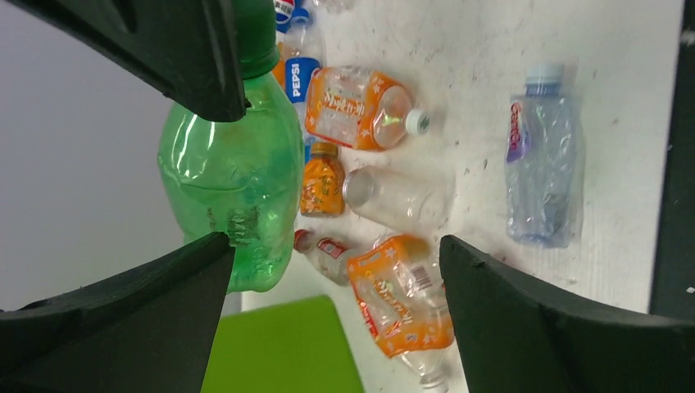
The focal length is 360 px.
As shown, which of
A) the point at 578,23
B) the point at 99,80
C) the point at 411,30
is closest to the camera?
the point at 578,23

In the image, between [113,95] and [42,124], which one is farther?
[113,95]

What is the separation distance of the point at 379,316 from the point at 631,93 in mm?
359

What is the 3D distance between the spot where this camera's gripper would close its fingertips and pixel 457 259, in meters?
0.051

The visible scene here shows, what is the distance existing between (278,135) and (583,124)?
0.334 m

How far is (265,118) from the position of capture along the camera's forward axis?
0.417ft

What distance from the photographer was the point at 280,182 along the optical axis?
13.8cm

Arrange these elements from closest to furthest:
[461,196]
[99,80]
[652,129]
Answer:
[652,129] → [461,196] → [99,80]

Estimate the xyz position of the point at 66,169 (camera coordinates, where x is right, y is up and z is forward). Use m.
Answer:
(-0.453, 0.052, 0.569)

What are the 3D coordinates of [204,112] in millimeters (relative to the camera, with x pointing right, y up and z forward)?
(-41, 26, 103)

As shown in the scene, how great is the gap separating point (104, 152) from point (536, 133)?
0.656 metres

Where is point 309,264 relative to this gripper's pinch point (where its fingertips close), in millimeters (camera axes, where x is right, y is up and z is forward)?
(-60, -98, 489)

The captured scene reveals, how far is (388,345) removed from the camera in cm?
44.8

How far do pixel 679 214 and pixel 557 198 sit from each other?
0.091 m

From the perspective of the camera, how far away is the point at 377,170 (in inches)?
19.34

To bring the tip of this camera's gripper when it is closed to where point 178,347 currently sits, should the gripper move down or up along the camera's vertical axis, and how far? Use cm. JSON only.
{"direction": "down", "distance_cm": 2.6}

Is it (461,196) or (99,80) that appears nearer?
(461,196)

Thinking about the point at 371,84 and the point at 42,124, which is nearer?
the point at 371,84

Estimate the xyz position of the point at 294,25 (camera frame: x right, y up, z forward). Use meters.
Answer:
(-0.089, 0.307, 0.617)

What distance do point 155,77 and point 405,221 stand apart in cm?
41.2

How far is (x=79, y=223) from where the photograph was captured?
1.928 ft

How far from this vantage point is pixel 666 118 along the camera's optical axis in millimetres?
299

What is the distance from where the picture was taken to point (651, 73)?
1.000 feet

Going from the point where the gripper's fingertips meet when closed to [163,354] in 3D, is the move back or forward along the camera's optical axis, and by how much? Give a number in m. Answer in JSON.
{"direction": "back", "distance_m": 0.054}

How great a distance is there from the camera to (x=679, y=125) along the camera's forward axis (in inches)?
11.57

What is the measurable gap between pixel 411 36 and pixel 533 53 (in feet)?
0.541

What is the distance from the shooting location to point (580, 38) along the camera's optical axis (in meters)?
0.340
